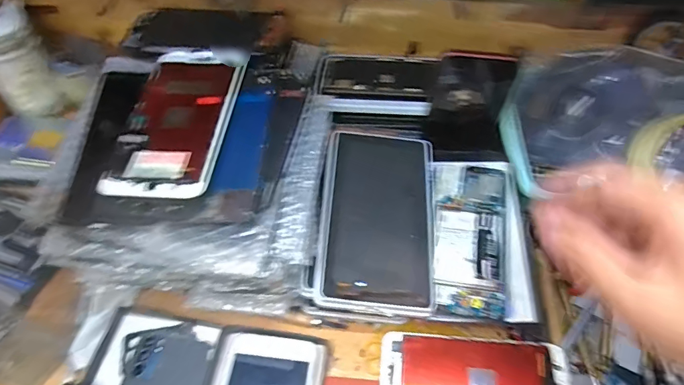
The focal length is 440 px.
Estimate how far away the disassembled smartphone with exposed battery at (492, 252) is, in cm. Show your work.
Edge pixels: (485, 162), (485, 318)
Physical size ≈ 14.7 cm
Apparent size = 318 - 162 = 156 px
Distance from the camera = focal length · physical size / apparent size = 440 · 14.7 / 156 = 41.5 cm
